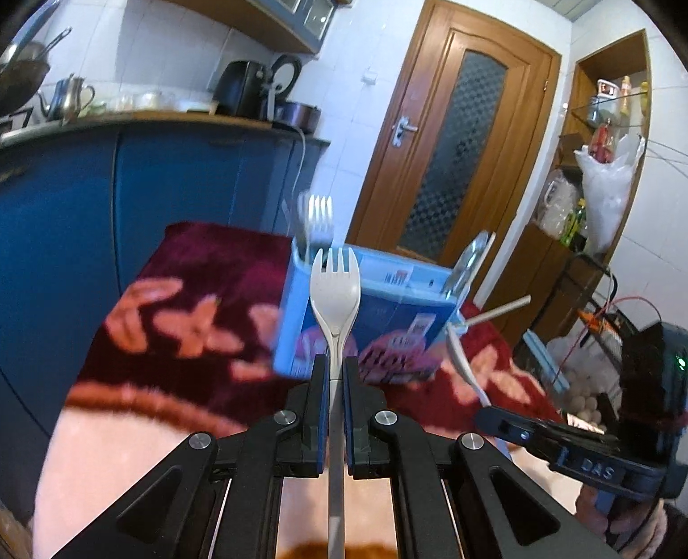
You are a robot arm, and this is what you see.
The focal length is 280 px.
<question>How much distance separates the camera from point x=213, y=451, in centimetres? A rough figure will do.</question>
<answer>6</answer>
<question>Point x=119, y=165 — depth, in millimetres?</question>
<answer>377</answer>
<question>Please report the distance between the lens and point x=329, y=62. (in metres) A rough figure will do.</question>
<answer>1.23</answer>
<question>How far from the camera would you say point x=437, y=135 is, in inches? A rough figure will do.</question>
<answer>50</answer>
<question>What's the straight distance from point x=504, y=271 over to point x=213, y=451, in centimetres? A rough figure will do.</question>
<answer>157</answer>
